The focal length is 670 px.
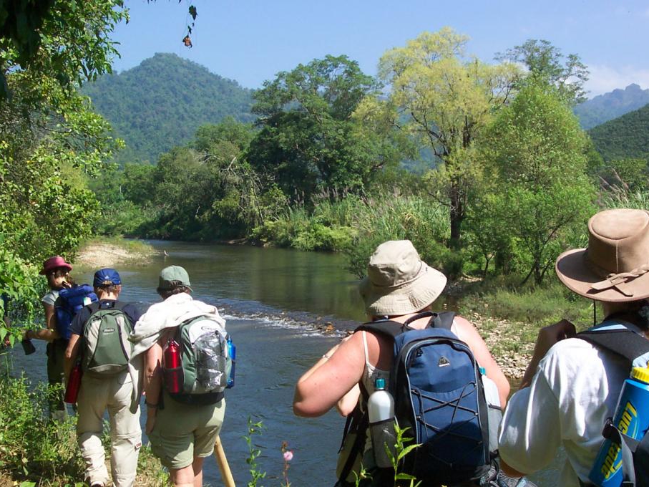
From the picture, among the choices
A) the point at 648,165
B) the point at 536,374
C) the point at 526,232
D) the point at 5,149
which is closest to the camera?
the point at 536,374

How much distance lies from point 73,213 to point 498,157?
13.5 metres

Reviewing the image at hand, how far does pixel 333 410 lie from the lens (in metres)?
9.06

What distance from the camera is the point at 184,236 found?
49926 mm

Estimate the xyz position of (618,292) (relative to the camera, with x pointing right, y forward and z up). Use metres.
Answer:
(0.83, 1.88, -0.14)

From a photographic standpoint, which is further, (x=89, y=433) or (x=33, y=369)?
(x=33, y=369)

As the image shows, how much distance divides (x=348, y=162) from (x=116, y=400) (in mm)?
41004

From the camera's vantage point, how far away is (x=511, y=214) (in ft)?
52.8

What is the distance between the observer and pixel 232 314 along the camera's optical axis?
16.7m

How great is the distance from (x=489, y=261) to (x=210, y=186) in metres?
33.9

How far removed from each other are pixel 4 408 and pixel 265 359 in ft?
23.8

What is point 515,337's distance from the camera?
13.0m

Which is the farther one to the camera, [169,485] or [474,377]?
[169,485]

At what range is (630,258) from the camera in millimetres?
1923

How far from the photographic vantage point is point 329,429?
27.7ft

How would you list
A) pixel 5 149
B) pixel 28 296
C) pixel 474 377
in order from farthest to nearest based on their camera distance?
pixel 5 149 > pixel 28 296 > pixel 474 377

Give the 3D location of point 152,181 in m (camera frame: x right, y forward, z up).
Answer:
(-16.43, 63.83, 5.92)

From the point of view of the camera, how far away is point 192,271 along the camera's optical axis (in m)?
25.8

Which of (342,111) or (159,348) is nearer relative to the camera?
(159,348)

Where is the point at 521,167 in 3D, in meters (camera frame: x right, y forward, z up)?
(5.47, 18.47, 2.12)

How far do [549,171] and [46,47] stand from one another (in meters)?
14.3

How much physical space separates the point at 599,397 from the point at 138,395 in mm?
3131

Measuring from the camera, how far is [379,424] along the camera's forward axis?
87.4 inches
